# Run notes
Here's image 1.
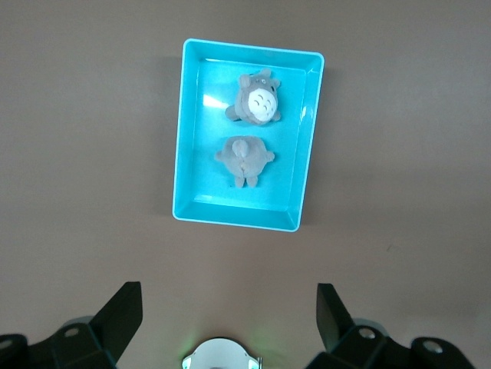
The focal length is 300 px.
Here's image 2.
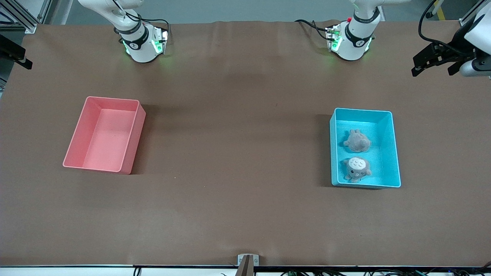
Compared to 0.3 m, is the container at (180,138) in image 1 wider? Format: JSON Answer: {"estimate": false}
